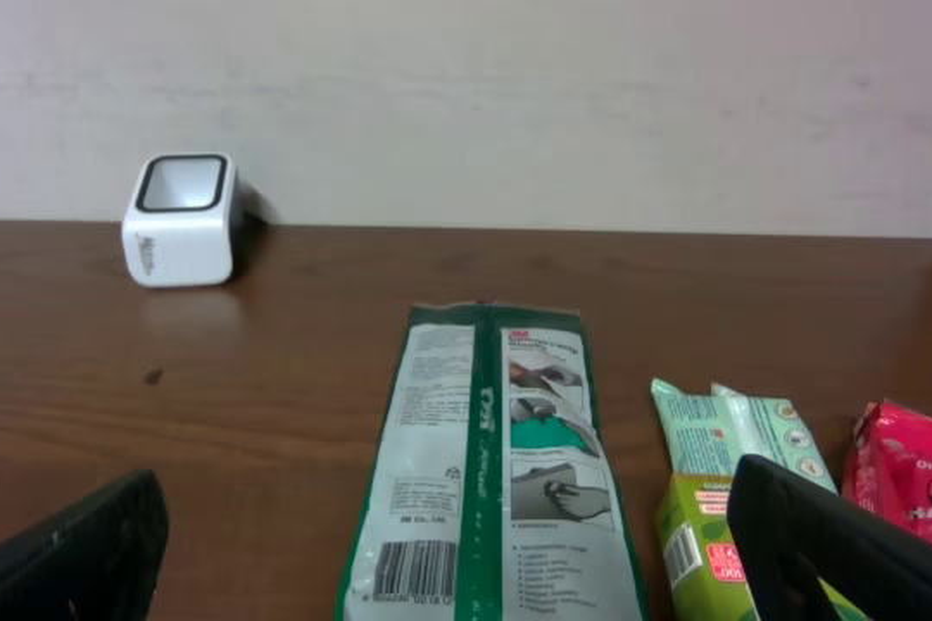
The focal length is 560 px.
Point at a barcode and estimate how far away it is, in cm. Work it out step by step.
Pixel: (416, 566)
Edges: (377, 568), (454, 568)
Size in pixels = 454 − 377 = 77 px
Real size ≈ 3.5 cm
Depth = focal length × real size / size in pixels = 560 × 3.5 / 77 = 25.5 cm
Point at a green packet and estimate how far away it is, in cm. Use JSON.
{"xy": [724, 425], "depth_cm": 32.0}
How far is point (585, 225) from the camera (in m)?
0.621
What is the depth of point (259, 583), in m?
0.260
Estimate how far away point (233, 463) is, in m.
0.324
